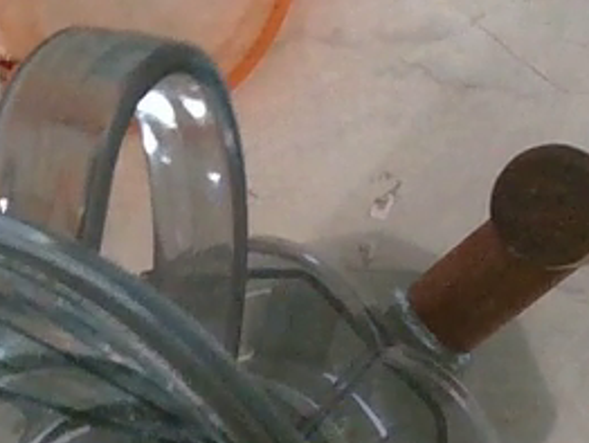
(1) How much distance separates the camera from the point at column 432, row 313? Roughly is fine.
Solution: About 16 cm.
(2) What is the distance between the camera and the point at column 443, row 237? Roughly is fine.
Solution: About 24 cm.
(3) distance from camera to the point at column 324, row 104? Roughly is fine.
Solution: About 25 cm.
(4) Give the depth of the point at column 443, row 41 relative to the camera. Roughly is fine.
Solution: About 24 cm.
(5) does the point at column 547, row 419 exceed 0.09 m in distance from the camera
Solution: Yes.
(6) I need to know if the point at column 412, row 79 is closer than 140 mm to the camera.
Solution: No.
